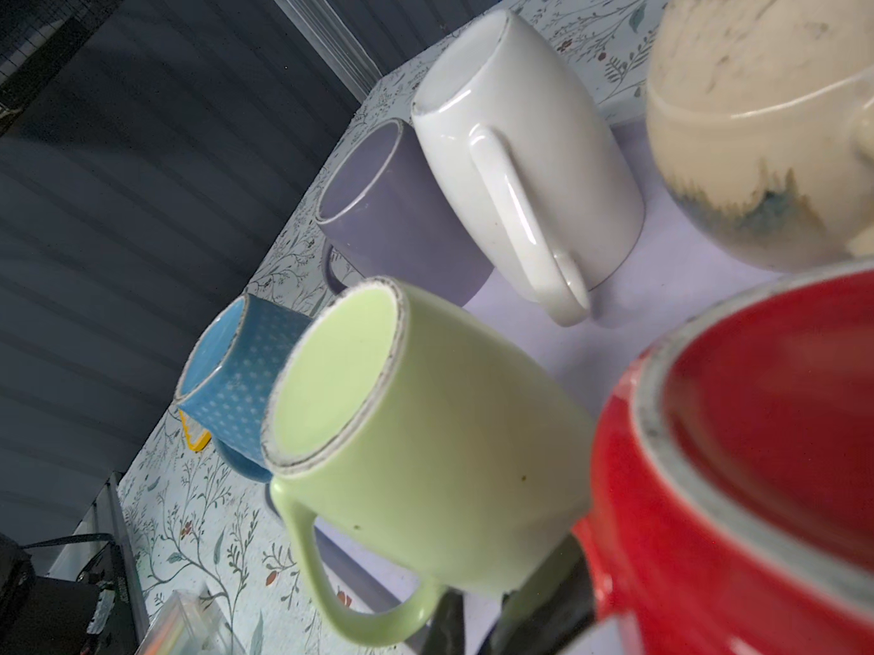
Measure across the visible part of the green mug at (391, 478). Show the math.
True span ≈ 9.3 cm
Opposite edges: (302, 568), (519, 349)
Span in pixels = √((519 − 302)² + (568 − 349)²) = 308 px
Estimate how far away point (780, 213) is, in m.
0.126
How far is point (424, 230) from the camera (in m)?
0.239
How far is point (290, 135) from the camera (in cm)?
72.7
